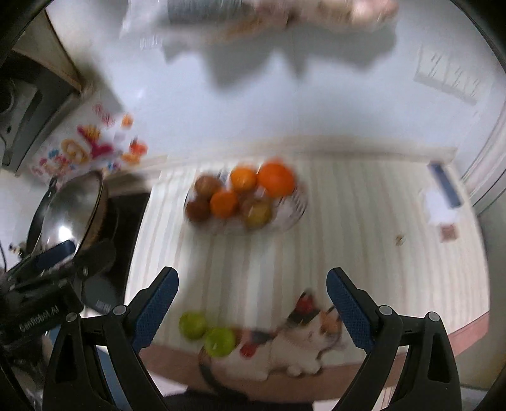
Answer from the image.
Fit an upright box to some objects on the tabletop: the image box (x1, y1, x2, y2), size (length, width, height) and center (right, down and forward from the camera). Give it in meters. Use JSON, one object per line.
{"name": "green apple", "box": [179, 311, 207, 340], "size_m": [0.051, 0.051, 0.043], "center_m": [-0.108, 0.226, 0.307]}

